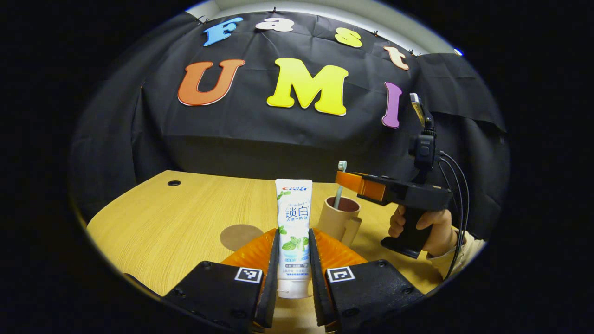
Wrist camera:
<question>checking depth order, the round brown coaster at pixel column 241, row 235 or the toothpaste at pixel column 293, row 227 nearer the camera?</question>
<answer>the toothpaste</answer>
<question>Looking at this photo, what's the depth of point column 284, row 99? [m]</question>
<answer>about 0.523 m</answer>
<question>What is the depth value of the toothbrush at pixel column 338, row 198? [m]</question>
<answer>about 0.247 m</answer>
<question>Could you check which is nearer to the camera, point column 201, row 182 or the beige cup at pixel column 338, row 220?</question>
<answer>the beige cup at pixel column 338, row 220</answer>
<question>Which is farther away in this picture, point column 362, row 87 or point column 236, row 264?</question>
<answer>point column 362, row 87</answer>
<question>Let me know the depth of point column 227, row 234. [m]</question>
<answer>about 0.245 m</answer>
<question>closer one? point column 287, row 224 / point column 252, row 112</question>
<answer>point column 287, row 224</answer>
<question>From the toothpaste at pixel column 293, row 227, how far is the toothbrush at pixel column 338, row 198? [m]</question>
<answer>about 0.146 m</answer>
